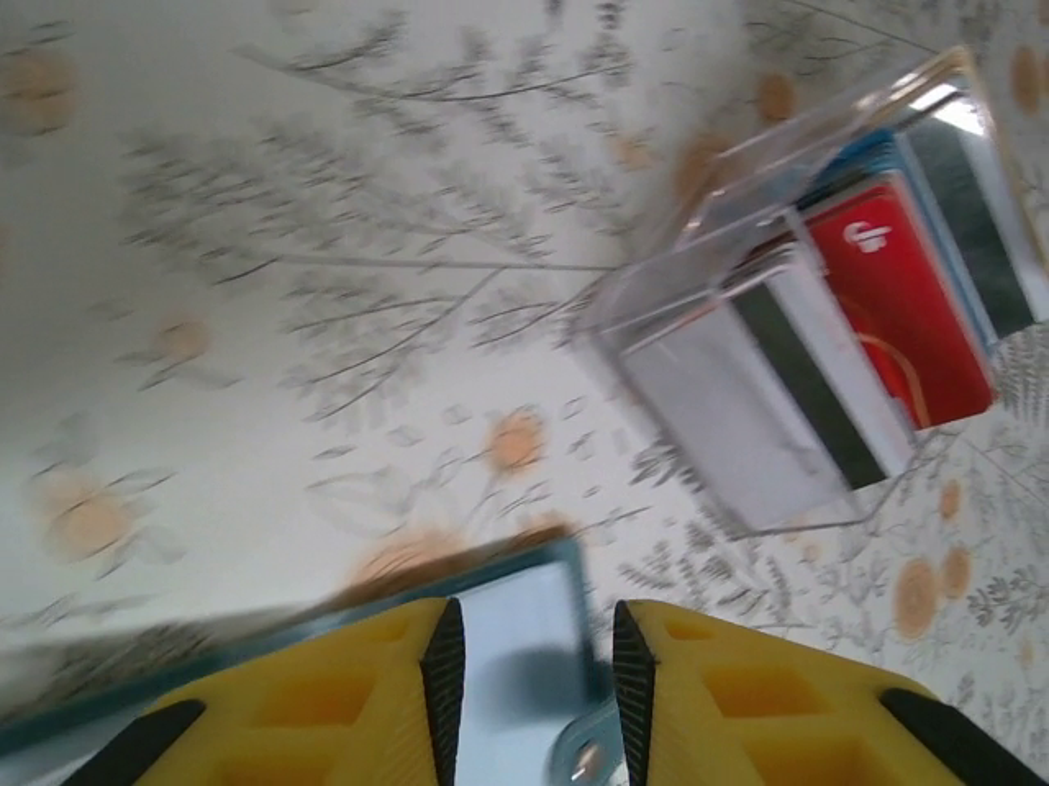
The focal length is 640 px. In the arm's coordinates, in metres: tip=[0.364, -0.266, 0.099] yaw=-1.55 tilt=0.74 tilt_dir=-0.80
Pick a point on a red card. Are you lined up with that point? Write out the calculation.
Red card: at (882, 274)
Going straight down, the gripper lands at: (361, 538)
Offset right in the picture: about 0.134 m
Offset up in the picture: about 0.069 m
Picture right, in the arm's axes = (cos(yaw), sin(yaw)) = (cos(-1.55), sin(-1.55)) = (0.021, -1.000)
Picture up, in the arm's axes = (-sin(yaw), cos(yaw)) = (1.000, 0.021)
Move = offset right * picture right + offset up * picture up = 0.134 * (0.021, -1.000) + 0.069 * (1.000, 0.021) = (0.072, -0.133) m
Target = tip + move = (0.364, -0.266) + (0.072, -0.133) = (0.436, -0.399) m
Distance to move = sqrt(0.072^2 + (-0.133)^2) = 0.151 m
Lined up (within 0.02 m)? 0.151 >= 0.02, so no
